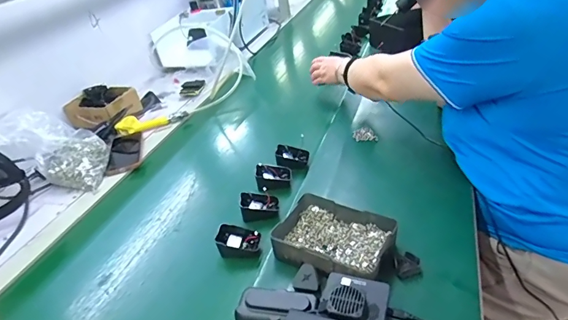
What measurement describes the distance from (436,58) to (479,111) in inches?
4.53

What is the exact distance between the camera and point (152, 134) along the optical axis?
39.78 inches

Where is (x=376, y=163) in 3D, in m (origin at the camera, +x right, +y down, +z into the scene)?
(0.190, 0.008, 0.804)

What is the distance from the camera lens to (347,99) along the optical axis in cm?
103.3

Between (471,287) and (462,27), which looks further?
(462,27)

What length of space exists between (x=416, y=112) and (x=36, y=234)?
0.789 metres

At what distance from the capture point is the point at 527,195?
2.038ft

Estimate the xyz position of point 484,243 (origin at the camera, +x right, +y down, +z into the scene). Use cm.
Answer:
(35.2, 14.7, 68.3)

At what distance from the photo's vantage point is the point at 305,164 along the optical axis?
0.807 m

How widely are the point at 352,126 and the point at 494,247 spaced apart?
40.7cm

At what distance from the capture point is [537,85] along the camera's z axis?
563 mm

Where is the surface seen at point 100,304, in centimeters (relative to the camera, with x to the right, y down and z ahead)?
(-26.8, 21.2, 57.8)

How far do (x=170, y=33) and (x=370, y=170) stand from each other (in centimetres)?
96.5

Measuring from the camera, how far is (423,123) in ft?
2.695

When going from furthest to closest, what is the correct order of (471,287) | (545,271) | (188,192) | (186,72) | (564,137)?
(186,72), (188,192), (545,271), (564,137), (471,287)

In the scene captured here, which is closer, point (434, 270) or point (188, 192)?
point (434, 270)

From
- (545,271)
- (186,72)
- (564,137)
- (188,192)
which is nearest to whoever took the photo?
(564,137)

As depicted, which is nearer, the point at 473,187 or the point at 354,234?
the point at 354,234

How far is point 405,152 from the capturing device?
806 millimetres

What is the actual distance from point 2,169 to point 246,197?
0.516 metres

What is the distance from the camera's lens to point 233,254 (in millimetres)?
604

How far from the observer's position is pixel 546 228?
0.622 meters

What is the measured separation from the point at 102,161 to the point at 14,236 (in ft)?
0.715
